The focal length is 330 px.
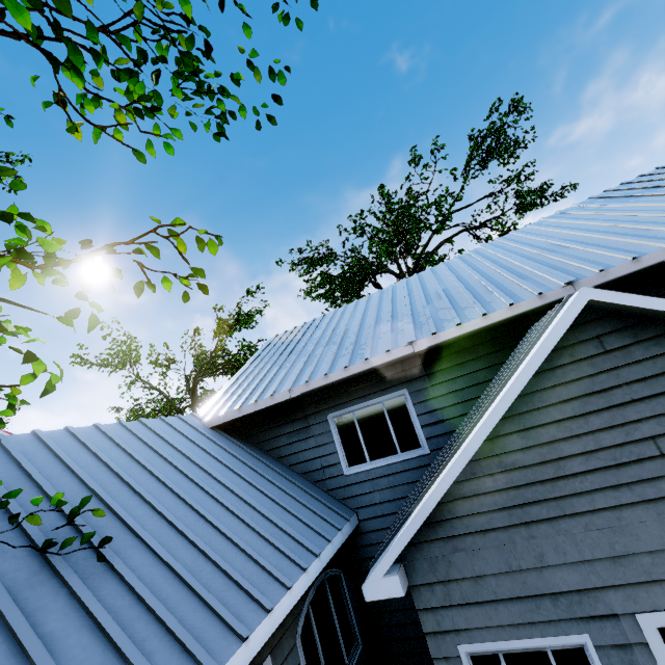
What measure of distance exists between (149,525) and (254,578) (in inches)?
65.2

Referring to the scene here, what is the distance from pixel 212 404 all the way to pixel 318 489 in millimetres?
3815

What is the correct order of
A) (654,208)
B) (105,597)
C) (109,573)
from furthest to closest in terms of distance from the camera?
(654,208)
(109,573)
(105,597)

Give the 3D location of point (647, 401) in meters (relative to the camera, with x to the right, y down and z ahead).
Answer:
(3.31, 0.73, 3.49)

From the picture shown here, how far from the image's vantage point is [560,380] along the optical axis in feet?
12.5

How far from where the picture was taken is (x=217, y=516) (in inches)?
214

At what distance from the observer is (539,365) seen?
364 cm

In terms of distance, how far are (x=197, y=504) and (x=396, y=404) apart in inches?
170

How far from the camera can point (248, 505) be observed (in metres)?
6.05

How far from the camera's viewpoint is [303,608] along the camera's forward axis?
5.41 m

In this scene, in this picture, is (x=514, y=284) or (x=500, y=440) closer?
(x=500, y=440)

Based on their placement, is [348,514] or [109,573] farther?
[348,514]

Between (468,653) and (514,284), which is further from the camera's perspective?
(514,284)

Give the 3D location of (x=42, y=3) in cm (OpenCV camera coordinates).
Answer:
(-214, -242, 245)

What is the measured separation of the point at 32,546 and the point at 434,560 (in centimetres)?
451

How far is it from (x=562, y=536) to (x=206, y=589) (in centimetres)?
419

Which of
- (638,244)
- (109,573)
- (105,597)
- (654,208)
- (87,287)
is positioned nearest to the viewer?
(87,287)

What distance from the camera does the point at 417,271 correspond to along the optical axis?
28.7m

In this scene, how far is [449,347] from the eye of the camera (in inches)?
280

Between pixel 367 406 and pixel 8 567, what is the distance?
5.94 meters

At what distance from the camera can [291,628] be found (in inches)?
199

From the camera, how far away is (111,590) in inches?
143

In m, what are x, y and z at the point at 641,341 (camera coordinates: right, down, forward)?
(3.33, 0.10, 3.58)
